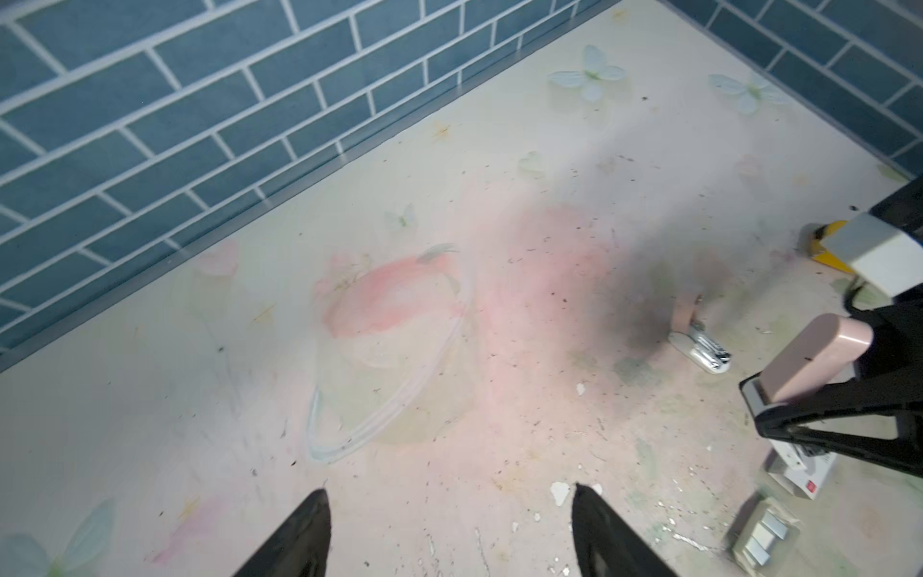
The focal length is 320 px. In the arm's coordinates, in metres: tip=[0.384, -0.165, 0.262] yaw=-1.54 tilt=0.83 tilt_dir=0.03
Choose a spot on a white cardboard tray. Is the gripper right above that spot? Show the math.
White cardboard tray: pixel (763, 540)
Where the gripper would land: (445, 462)
Gap right in the image ≈ 0.305 m
Gap up in the image ≈ -0.064 m
Image right, in the arm's axes = (cos(yaw), sin(yaw)) = (cos(-1.54), sin(-1.54)) = (0.031, -1.000)
Image up, in the arm's axes = (-sin(yaw), cos(yaw)) = (1.000, 0.031)
Move = gap right · image right + gap up · image up = 0.305 · (0.031, -1.000) + (-0.064) · (1.000, 0.031) = (-0.055, -0.307) m
New position = tip + move = (0.384, -0.165) + (-0.055, -0.307) = (0.329, -0.472) m
Length of the move = √((-0.055)² + (-0.307)²) = 0.312 m
Lined up (within 0.02 m)? 0.312 ≥ 0.02, so no
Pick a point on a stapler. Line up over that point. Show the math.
Stapler: pixel (811, 359)
Where the gripper would land: (445, 462)
Gap right in the image ≈ 0.217 m
Gap up in the image ≈ 0.058 m
Image right, in the arm's axes = (cos(yaw), sin(yaw)) = (cos(-1.54), sin(-1.54)) = (0.031, -1.000)
Image up, in the arm's axes = (-sin(yaw), cos(yaw)) = (1.000, 0.031)
Move = gap right · image right + gap up · image up = 0.217 · (0.031, -1.000) + 0.058 · (1.000, 0.031) = (0.065, -0.215) m
New position = tip + move = (0.384, -0.165) + (0.065, -0.215) = (0.449, -0.380) m
Length of the move = √(0.065² + (-0.215)²) = 0.225 m
Lined up already (within 0.02 m)? 0.225 ≥ 0.02, so no
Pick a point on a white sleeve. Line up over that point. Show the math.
White sleeve: pixel (809, 475)
Where the gripper would land: (445, 462)
Gap right in the image ≈ 0.351 m
Gap up in the image ≈ -0.010 m
Image right, in the arm's axes = (cos(yaw), sin(yaw)) = (cos(-1.54), sin(-1.54)) = (0.031, -1.000)
Image up, in the arm's axes = (-sin(yaw), cos(yaw)) = (1.000, 0.031)
Move = gap right · image right + gap up · image up = 0.351 · (0.031, -1.000) + (-0.010) · (1.000, 0.031) = (0.001, -0.351) m
New position = tip + move = (0.384, -0.165) + (0.001, -0.351) = (0.385, -0.516) m
Length of the move = √(0.001² + (-0.351)²) = 0.351 m
Lined up already (within 0.02 m)? 0.351 ≥ 0.02, so no
